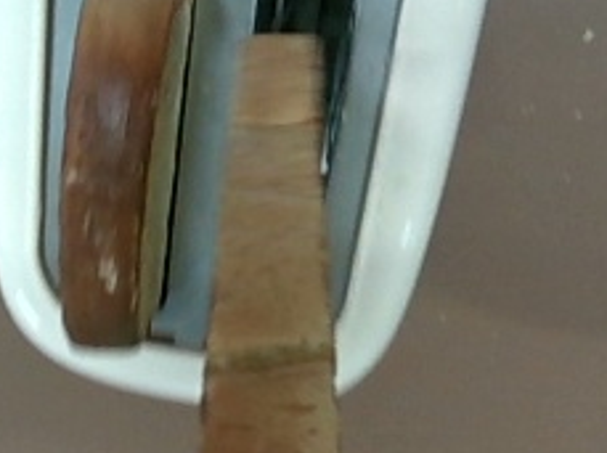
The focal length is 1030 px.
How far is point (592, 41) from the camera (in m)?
0.416
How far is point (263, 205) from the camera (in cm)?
15.8
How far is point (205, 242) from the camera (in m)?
0.298
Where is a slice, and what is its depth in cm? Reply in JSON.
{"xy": [269, 380], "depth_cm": 13.2}
